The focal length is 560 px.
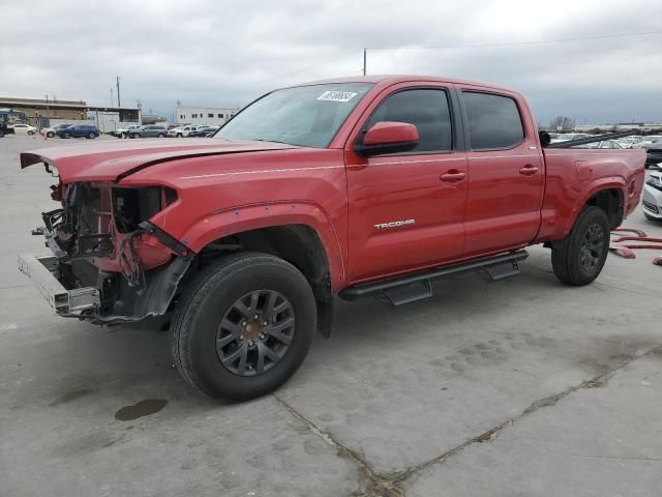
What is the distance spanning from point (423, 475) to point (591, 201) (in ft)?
14.4

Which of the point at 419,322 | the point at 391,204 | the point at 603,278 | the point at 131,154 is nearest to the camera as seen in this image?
the point at 131,154

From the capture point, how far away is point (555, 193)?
16.7 feet

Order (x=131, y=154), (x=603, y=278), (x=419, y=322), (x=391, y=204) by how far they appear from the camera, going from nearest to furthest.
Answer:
(x=131, y=154), (x=391, y=204), (x=419, y=322), (x=603, y=278)

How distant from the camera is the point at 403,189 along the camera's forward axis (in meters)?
3.79

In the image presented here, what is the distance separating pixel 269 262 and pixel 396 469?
128 cm

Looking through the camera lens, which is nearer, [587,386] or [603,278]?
[587,386]

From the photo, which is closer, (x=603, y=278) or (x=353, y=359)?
(x=353, y=359)

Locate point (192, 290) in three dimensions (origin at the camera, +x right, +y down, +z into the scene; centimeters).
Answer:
(-73, 22, 296)

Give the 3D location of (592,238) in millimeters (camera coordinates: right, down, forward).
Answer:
(2657, -100, 5695)

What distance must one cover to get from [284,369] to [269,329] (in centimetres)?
28

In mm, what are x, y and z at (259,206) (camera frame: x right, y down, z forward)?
(-397, -231, 3092)

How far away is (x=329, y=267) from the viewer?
352cm

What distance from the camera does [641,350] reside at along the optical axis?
409 centimetres

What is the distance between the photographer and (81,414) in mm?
3113

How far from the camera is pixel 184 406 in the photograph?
321 centimetres

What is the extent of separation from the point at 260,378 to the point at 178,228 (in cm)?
102

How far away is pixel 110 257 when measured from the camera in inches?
124

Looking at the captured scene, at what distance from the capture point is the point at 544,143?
5.52 m

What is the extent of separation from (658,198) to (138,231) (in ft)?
31.2

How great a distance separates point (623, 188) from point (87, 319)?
5.27 m

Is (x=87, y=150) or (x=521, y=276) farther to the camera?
(x=521, y=276)

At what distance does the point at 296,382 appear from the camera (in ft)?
11.6
